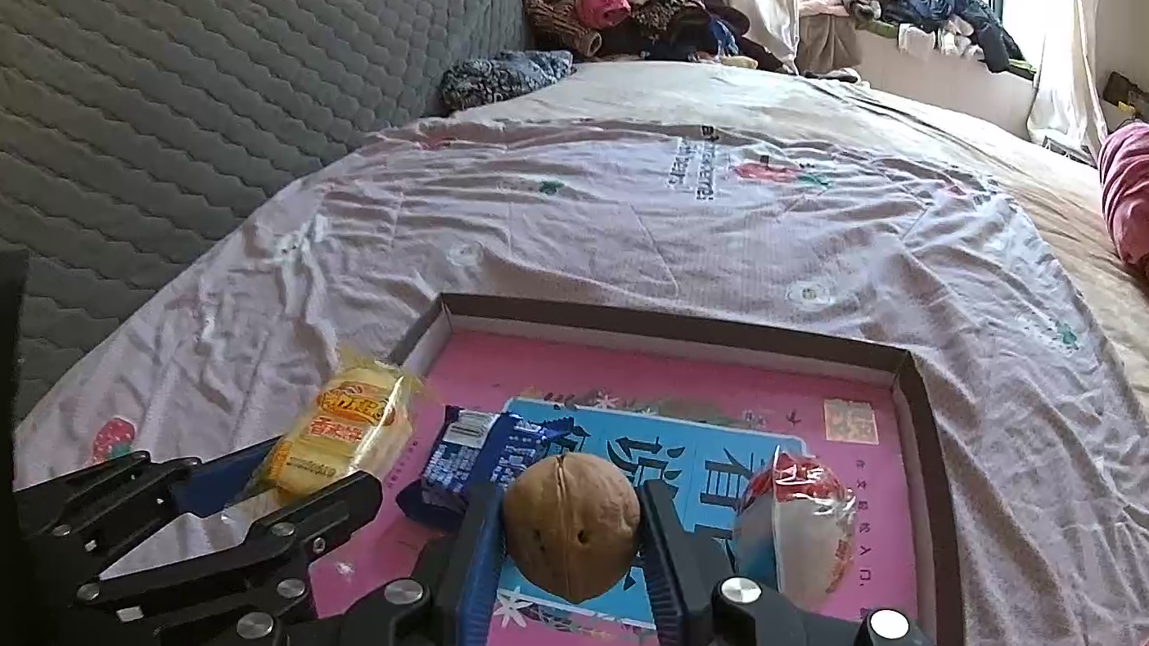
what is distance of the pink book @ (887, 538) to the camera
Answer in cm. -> approximately 19.8 centimeters
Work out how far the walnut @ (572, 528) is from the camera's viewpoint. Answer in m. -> approximately 0.103 meters
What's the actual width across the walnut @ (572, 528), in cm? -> approximately 3.0 centimeters
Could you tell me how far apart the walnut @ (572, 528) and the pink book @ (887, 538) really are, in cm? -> approximately 18.5 centimeters
